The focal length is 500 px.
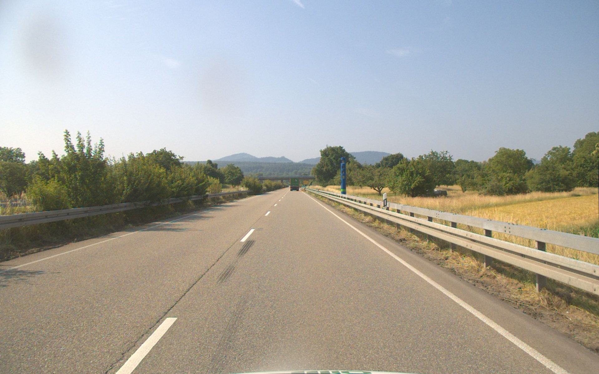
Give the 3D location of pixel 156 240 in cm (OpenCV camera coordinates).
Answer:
(-406, 147, 1380)

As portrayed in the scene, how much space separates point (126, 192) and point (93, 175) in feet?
8.70

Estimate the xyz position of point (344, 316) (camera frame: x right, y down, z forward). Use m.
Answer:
(0.48, 1.50, 5.98)

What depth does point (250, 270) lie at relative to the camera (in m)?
9.07

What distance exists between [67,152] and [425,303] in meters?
14.7

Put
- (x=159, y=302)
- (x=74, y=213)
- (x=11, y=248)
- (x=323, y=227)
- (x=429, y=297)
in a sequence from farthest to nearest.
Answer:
(x=323, y=227) > (x=74, y=213) > (x=11, y=248) > (x=429, y=297) > (x=159, y=302)

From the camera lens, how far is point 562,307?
6870 millimetres

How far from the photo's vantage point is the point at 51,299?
21.9 feet

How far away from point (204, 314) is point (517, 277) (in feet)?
17.8

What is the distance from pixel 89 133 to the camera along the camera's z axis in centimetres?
1804

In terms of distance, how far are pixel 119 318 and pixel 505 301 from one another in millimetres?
4971

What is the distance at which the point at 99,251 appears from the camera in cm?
1146

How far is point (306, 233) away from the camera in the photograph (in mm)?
16398

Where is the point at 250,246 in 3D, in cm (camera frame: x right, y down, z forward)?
(-135, 150, 1266)

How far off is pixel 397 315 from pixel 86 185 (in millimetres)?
14157

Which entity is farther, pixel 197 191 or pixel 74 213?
pixel 197 191

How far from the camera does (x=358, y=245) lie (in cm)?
1311

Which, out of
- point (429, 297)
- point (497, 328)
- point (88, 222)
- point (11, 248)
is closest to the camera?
point (497, 328)

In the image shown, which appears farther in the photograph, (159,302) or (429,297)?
(429,297)

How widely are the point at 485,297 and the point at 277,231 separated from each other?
10622 millimetres

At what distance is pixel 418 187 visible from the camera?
2812 inches

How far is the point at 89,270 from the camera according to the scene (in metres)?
8.86

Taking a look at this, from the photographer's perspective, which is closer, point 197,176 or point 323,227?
point 323,227
